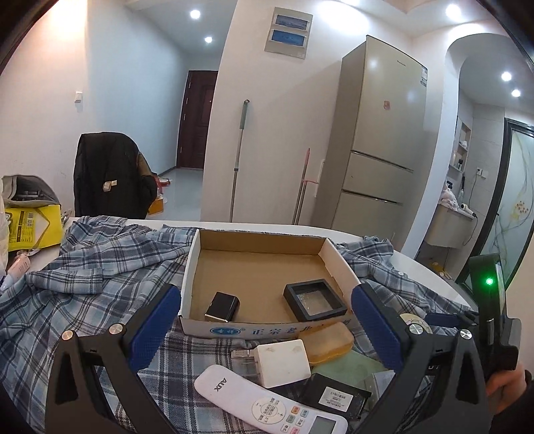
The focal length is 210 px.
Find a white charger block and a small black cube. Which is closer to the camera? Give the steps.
White charger block: at (279, 362), depth ≈ 16.4 cm
Small black cube: at (223, 306), depth ≈ 21.2 cm
Comparison: 16.4 < 21.2
Answer: white charger block
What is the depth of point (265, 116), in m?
1.406
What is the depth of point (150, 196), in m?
1.224
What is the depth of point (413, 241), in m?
1.457
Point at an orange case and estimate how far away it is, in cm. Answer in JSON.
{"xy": [325, 342], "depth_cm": 18.6}
